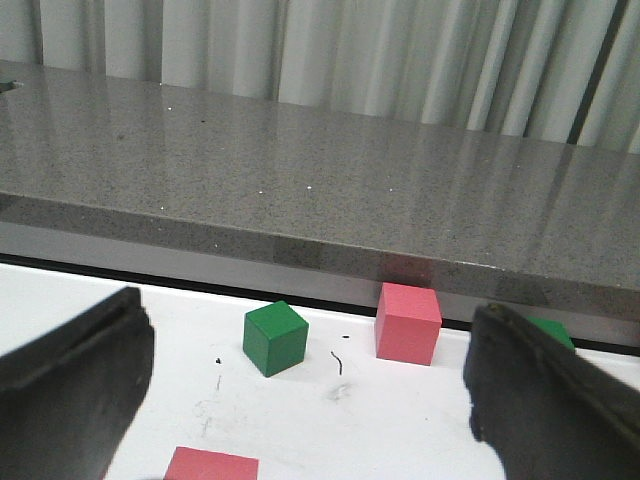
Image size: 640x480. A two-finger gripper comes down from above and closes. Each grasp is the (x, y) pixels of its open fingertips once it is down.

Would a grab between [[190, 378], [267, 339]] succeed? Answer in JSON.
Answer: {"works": false, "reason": "finger_hits_object"}

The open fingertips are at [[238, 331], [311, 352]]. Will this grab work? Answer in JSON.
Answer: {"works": true}

